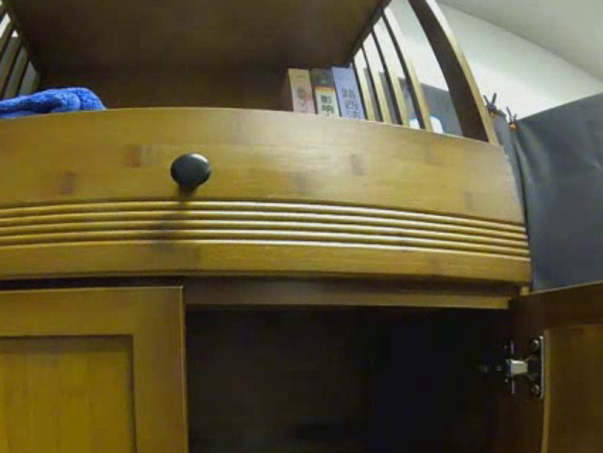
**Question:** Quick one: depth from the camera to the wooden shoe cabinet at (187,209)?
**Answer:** The camera is 12.1 inches from the wooden shoe cabinet at (187,209).

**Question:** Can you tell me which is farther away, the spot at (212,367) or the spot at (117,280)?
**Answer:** The spot at (212,367), by depth.

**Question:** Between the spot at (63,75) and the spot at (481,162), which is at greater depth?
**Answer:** It would be the spot at (63,75).

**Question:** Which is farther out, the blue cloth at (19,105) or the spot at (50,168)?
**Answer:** The blue cloth at (19,105) is deeper.

